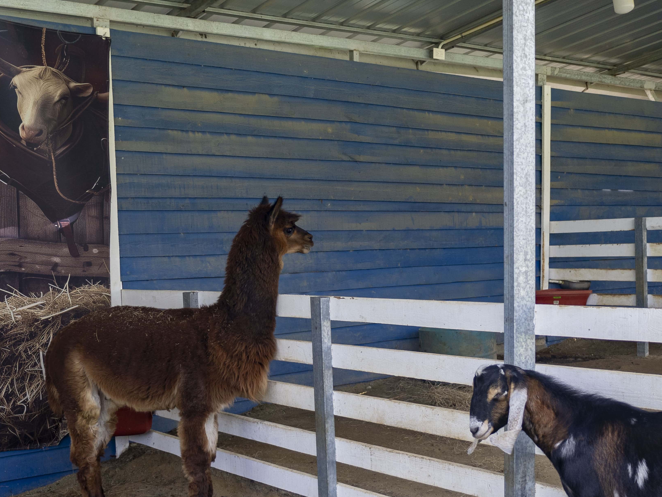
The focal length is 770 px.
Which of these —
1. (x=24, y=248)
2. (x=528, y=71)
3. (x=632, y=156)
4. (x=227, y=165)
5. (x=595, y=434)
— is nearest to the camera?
(x=595, y=434)

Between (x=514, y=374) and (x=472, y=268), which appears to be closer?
(x=514, y=374)

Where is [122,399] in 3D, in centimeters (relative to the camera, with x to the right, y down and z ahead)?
(-137, 100, 501)

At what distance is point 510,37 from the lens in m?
3.46

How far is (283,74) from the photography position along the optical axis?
297 inches

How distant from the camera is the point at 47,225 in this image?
19.8 feet

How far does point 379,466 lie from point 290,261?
11.2ft

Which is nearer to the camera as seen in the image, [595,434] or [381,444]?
[595,434]

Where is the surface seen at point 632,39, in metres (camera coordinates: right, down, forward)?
(3.77, -2.58, 9.95)

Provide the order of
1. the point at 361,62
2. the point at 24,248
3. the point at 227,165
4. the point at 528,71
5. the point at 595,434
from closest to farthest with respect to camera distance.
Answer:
the point at 595,434 < the point at 528,71 < the point at 24,248 < the point at 227,165 < the point at 361,62

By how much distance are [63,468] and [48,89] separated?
2.97m

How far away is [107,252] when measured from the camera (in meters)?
6.34

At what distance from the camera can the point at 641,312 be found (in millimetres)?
3136

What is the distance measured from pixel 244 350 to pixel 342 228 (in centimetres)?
309

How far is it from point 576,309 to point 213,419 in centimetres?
260

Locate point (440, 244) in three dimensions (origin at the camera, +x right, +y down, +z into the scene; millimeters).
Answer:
(1211, -26, 8578)

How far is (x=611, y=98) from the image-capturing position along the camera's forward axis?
1053cm

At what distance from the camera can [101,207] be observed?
20.7 feet

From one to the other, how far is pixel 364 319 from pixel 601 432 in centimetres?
174

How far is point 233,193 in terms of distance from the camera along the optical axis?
7.19 m

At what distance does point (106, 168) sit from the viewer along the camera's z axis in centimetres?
638

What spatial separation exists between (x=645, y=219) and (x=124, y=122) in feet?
19.3

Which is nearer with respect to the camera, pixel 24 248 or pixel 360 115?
pixel 24 248
